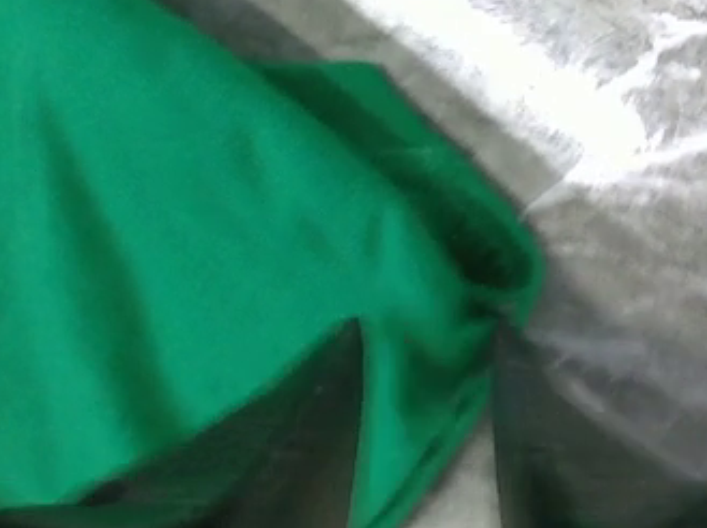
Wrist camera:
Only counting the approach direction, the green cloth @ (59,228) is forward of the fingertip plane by 3.5 cm.
